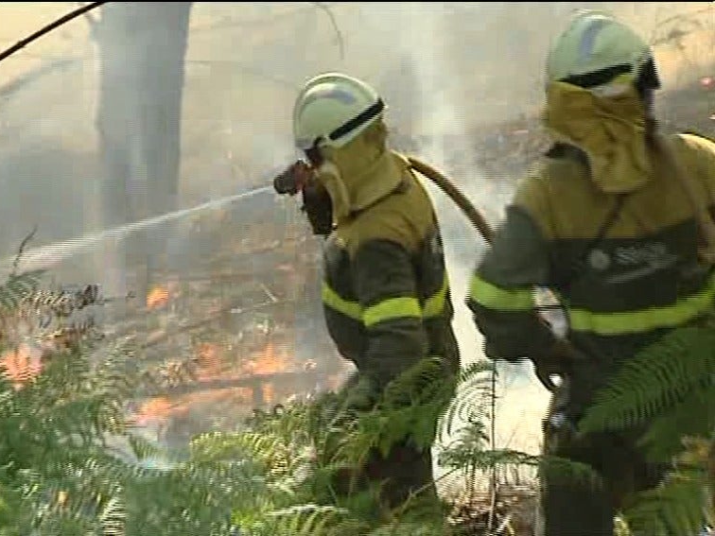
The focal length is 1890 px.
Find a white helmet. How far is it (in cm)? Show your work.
Position in the image: (599, 52)
Opposite edges: (550, 51), (652, 53)
Apparent size = sqrt((652 - 550)**2 + (53 - 51)**2) = 102 px
True size ~ 25.6 cm
Depth = focal length * true size / apparent size = 1890 * 25.6 / 102 = 474.4 cm
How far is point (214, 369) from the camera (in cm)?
665.9
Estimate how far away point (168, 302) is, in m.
6.93
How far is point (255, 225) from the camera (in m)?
6.99
